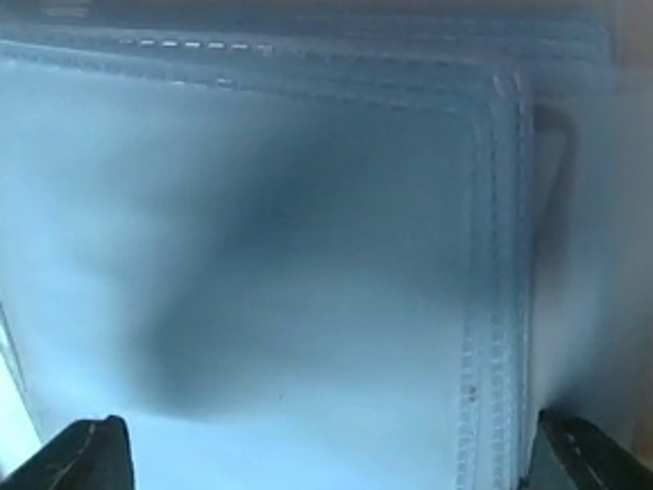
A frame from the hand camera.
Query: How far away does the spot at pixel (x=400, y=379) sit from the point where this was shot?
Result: 9.2 cm
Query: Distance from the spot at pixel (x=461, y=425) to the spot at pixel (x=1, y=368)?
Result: 6.3 cm
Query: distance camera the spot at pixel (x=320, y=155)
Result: 7.8 cm
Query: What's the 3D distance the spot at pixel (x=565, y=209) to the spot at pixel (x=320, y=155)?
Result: 2.2 cm
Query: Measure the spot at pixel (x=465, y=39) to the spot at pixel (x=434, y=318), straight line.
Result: 2.8 cm
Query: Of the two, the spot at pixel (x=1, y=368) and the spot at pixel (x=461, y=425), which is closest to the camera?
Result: the spot at pixel (x=461, y=425)
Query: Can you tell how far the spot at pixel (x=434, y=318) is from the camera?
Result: 8.6 cm
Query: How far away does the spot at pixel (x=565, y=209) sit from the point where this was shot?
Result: 7.8 cm
